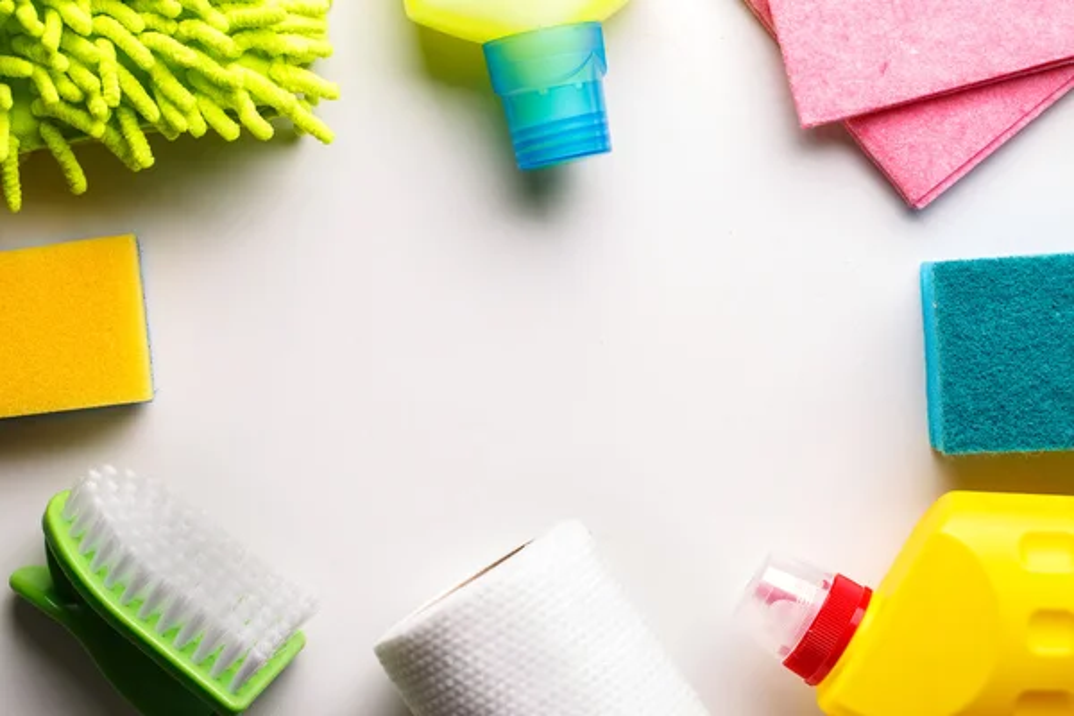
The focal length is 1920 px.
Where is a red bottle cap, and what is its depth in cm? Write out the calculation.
Pixel: (829, 630)
Edge pixels: (802, 677), (858, 584)
Size in pixels = √((858 - 802)² + (677 - 584)²) = 109 px
Physical size ≈ 3.8 cm
Distance from the camera = focal length × physical size / size in pixels = 1920 × 3.8 / 109 = 66.9 cm
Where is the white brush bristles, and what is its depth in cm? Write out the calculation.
Pixel: (185, 571)
Edge pixels: (74, 487), (280, 647)
Size in pixels = √((280 - 74)² + (647 - 487)²) = 261 px
Physical size ≈ 9.2 cm
Distance from the camera = focal length × physical size / size in pixels = 1920 × 9.2 / 261 = 67.7 cm
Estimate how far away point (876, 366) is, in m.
0.712
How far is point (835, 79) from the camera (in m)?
0.702
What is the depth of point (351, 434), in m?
0.718
